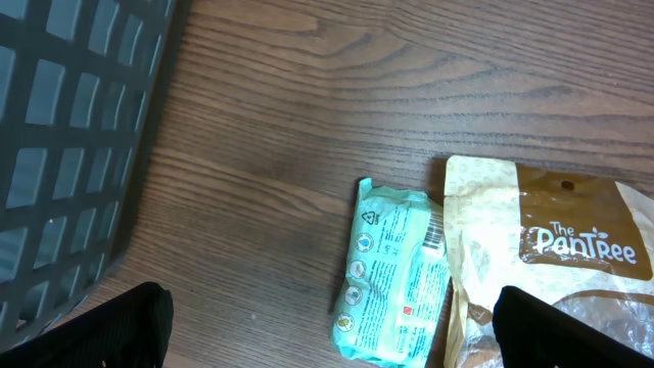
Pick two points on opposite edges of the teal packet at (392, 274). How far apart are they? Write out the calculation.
Actual size ≈ 6.9 cm
Opposite edges: (347, 266), (446, 285)
Apparent size = sqrt((446 - 347)^2 + (285 - 266)^2) = 101 px
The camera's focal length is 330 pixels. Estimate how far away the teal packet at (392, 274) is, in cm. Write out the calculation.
Distance = focal length * actual size / apparent size = 330 * 6.9 / 101 = 22.5 cm
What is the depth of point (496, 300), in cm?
21.5
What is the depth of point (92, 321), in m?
0.069
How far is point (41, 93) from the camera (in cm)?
13.1
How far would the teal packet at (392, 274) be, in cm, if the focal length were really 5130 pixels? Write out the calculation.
Distance = focal length * actual size / apparent size = 5130 * 6.9 / 101 = 350.5 cm
